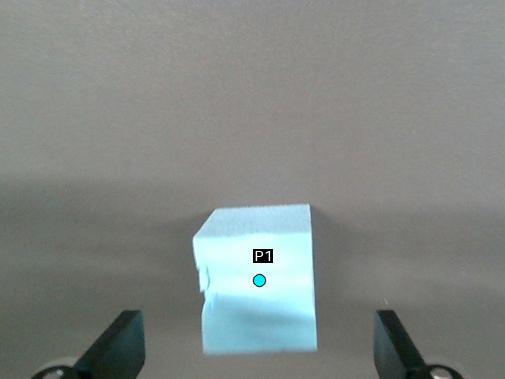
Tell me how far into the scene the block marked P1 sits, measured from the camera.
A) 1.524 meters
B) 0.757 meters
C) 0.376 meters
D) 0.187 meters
D
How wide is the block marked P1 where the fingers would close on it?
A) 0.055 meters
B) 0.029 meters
A
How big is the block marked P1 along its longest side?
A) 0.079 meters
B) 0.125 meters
A
